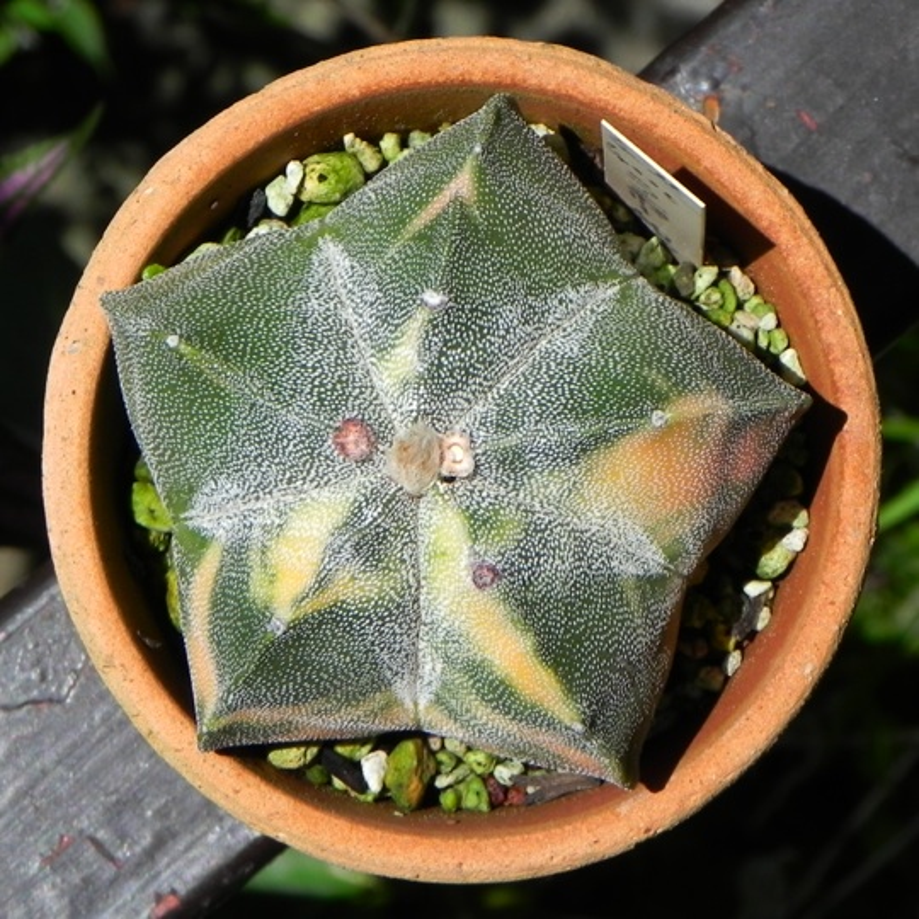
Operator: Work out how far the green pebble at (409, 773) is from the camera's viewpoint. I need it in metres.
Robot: About 0.318m
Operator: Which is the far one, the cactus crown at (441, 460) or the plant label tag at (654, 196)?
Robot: The plant label tag
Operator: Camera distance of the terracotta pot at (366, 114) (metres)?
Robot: About 0.320m
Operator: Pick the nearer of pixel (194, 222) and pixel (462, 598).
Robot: Pixel (462, 598)
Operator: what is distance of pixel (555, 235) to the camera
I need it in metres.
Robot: About 0.287m
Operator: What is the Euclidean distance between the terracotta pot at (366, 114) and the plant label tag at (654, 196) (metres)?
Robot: About 0.044m
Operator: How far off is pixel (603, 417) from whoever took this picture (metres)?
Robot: About 0.274m
